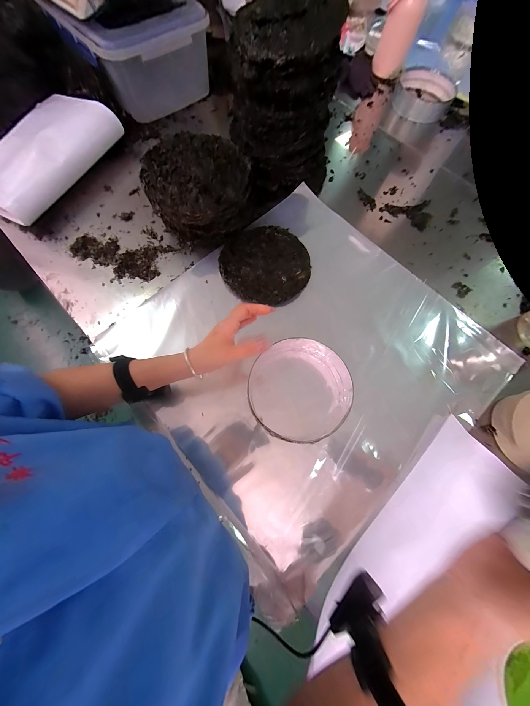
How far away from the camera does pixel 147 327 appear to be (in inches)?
18.41

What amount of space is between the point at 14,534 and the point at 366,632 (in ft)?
1.111

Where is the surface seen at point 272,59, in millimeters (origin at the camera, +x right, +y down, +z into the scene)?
(13, -498, 390)

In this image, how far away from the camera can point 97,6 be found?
1.510 ft

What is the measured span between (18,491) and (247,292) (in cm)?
40.7

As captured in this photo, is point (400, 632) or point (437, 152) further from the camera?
point (437, 152)

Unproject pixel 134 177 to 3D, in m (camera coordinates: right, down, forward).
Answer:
(-0.331, -0.444, 0.583)

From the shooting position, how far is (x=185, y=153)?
0.447m

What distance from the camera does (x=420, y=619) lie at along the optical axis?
222 mm

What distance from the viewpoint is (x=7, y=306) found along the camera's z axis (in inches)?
44.16

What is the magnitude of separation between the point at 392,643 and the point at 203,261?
60.9 centimetres

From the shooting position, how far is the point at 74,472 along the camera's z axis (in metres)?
0.205

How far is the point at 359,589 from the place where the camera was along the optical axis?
275mm

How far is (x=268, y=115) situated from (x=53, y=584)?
2.295 feet

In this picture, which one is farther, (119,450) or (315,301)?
(315,301)

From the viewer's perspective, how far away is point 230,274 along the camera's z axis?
488 mm

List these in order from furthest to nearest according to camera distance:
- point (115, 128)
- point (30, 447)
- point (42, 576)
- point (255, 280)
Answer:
point (115, 128) → point (255, 280) → point (30, 447) → point (42, 576)

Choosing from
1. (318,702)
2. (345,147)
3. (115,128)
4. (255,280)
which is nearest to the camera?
(318,702)

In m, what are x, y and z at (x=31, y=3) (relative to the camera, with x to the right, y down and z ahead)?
(-0.583, -0.872, 0.575)

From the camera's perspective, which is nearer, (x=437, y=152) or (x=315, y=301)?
(x=315, y=301)

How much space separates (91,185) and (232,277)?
0.450m

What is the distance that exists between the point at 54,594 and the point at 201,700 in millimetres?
137

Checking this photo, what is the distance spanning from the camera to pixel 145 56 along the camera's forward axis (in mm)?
532
